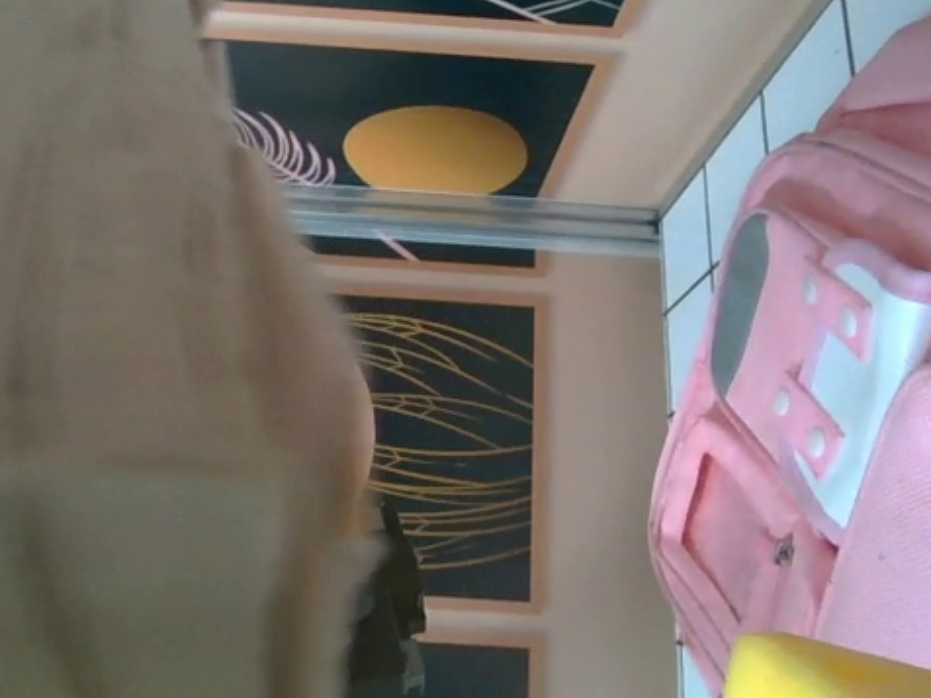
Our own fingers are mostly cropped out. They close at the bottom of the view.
How far is the backpack @ (828, 493) displaced sideways from the gripper fingers in millimeters? Number only. Count left as positive.
Answer: -195
Ignoring left-right and up-down, how far ahead of the fingers along the gripper's axis is the backpack @ (828, 493) in millimeters? Number only.
Answer: 213
